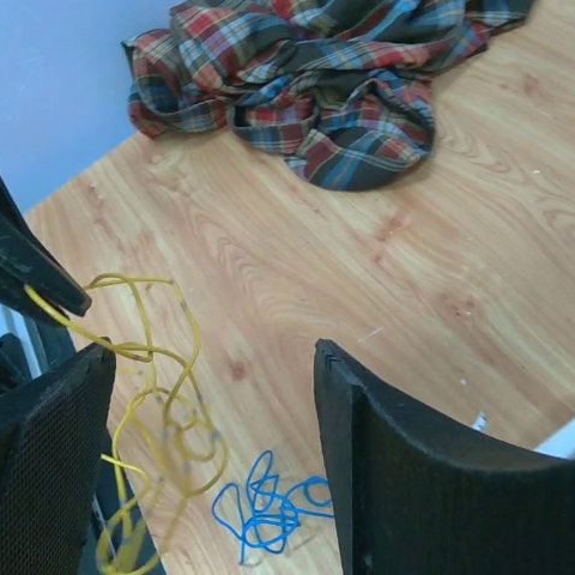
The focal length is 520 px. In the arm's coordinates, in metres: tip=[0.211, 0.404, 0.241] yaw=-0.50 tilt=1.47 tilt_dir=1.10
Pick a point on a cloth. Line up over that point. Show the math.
Cloth: pixel (306, 72)
Where the gripper would land: (348, 506)
Error right in the image: about 0.018 m (as if seen from straight overhead; perspective puts the point's pixel left of the landing spot)
Error up in the image: about 0.343 m
Image right, in the arm's axes = (cos(yaw), sin(yaw)) = (cos(-0.50), sin(-0.50)) = (0.878, -0.479)
Image up, in the arm's axes = (-sin(yaw), cos(yaw)) = (0.479, 0.878)
Move = error right * image right + error up * image up = 0.018 * (0.878, -0.479) + 0.343 * (0.479, 0.878) = (0.180, 0.293) m
Goal = tip + move = (0.211, 0.404) + (0.180, 0.293) = (0.391, 0.697) m
Distance to move = sqrt(0.180^2 + 0.293^2) = 0.344 m
Lined up to begin with (within 0.02 m)? 0.344 >= 0.02, so no
